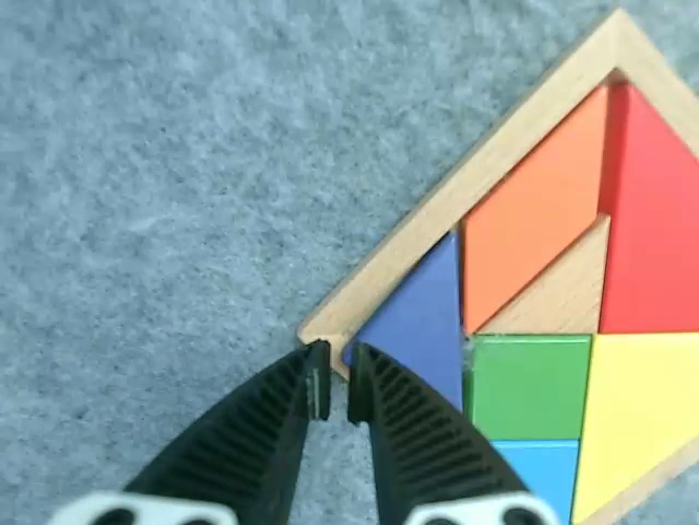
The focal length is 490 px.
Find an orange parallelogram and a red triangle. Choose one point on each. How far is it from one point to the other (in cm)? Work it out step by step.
Orange parallelogram: pixel (535, 209), depth ~ 13.4 cm
Red triangle: pixel (655, 219), depth ~ 13.3 cm
Offset in the image plane ~ 3.2 cm
Depth offset = 13.4 - 13.3 = 0.1 cm
Straight-line distance = sqrt(offset in the image plane**2 + depth offset**2) = sqrt(3.2**2 + 0.1**2) = 3.2 cm
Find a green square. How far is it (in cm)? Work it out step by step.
Position in the image: (530, 385)
Edges: (464, 388), (584, 388)
Size in pixels = 584 - 464 = 120 px
Real size ~ 3.5 cm
Distance = focal length * real size / size in pixels = 490 * 3.5 / 120 = 14.3 cm
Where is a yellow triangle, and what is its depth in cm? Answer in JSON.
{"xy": [639, 416], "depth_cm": 14.9}
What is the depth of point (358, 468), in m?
0.17
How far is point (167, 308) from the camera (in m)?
0.15
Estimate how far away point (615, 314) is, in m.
0.14
